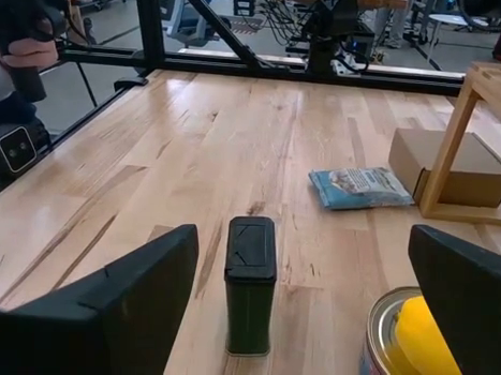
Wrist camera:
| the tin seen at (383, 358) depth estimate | 212mm |
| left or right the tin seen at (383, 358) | right |
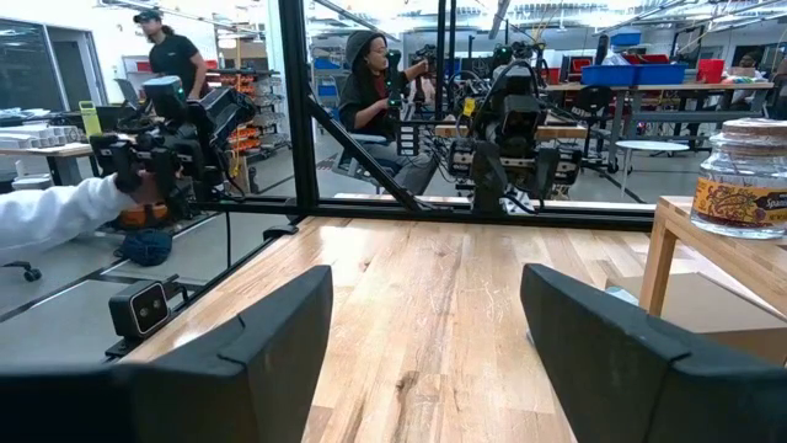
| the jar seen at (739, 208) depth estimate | 216mm |
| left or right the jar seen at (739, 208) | right |
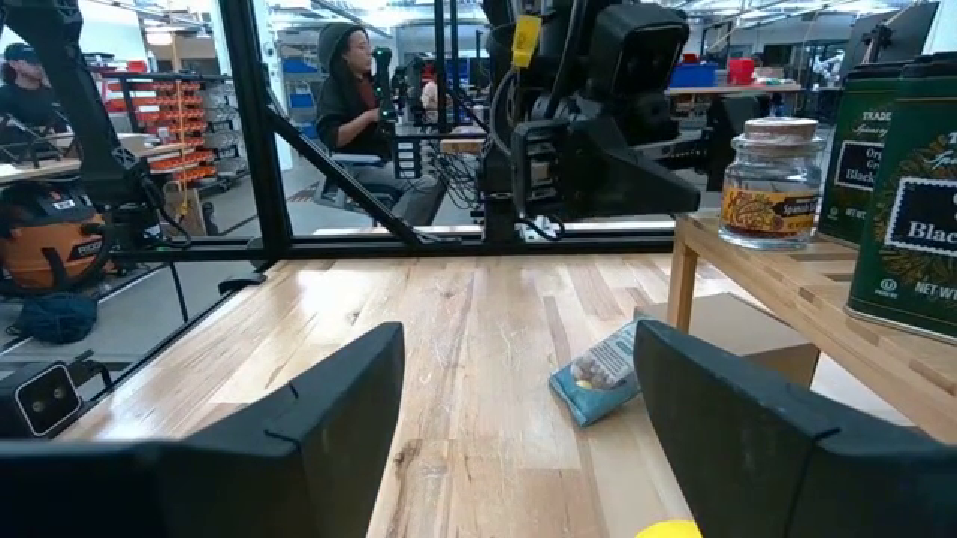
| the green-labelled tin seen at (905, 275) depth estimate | 154mm |
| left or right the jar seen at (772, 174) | right |
